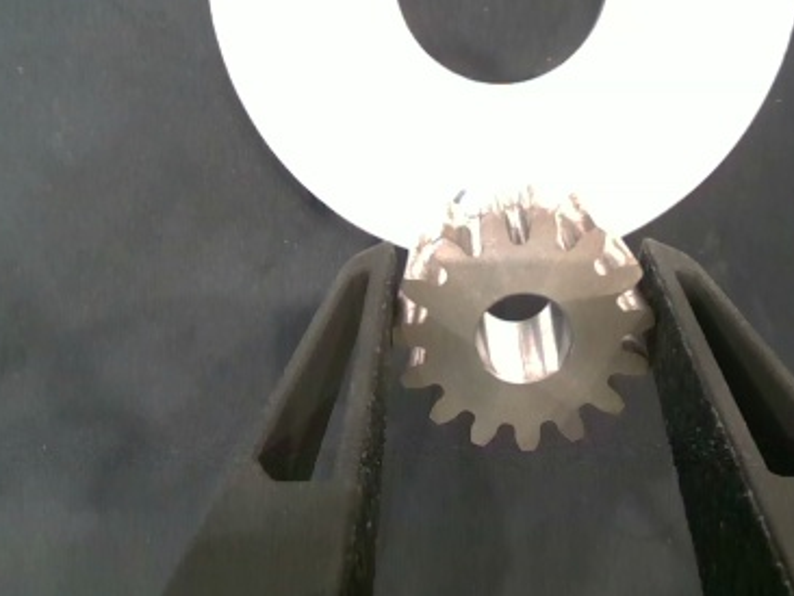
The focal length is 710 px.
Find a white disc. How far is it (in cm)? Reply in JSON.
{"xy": [617, 131], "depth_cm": 17.0}
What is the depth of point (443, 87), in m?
0.17
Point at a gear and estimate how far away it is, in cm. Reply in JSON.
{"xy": [523, 326], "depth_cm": 12.2}
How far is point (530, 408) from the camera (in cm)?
11.3
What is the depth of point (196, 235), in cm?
18.8
